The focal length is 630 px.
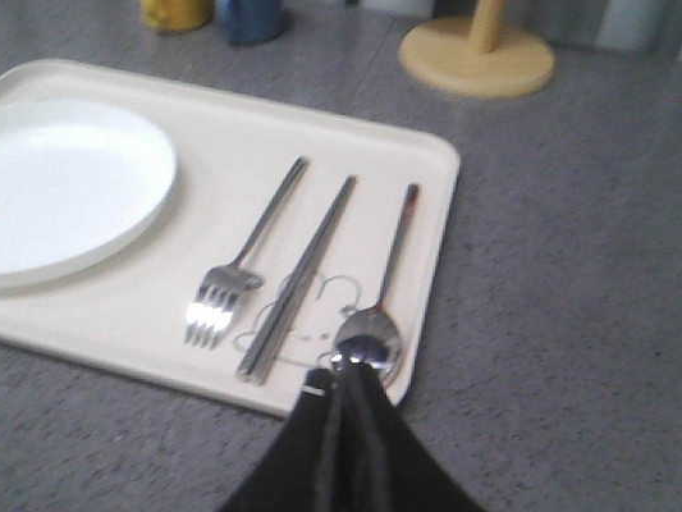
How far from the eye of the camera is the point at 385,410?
0.095 m

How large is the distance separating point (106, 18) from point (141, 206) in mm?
318

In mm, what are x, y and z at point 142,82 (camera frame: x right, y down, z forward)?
(-168, -146, 529)

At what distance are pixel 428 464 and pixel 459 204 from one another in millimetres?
377

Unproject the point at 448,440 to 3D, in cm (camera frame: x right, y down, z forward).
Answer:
(5.1, 8.8, 30.6)

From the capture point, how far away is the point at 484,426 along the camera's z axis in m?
0.313

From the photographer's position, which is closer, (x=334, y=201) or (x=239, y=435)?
(x=239, y=435)

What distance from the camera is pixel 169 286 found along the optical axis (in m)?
0.369

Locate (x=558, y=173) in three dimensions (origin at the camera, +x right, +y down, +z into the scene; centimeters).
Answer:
(16.5, -6.3, 48.1)

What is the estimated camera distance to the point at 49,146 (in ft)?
1.502

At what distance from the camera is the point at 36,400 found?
12.16 inches

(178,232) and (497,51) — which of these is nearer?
(178,232)

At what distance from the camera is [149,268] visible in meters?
0.379

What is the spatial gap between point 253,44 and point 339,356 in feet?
1.288

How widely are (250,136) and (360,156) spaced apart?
88 mm

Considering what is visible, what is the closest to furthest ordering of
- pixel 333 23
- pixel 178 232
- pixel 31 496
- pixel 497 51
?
1. pixel 31 496
2. pixel 178 232
3. pixel 497 51
4. pixel 333 23

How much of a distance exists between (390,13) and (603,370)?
48.6cm

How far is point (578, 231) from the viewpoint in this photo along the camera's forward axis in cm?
43.0

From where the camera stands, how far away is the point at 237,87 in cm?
54.8

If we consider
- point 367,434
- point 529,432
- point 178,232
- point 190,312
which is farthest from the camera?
point 178,232

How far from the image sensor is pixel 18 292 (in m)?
0.359

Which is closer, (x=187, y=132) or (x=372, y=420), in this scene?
(x=372, y=420)

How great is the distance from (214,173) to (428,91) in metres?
0.222
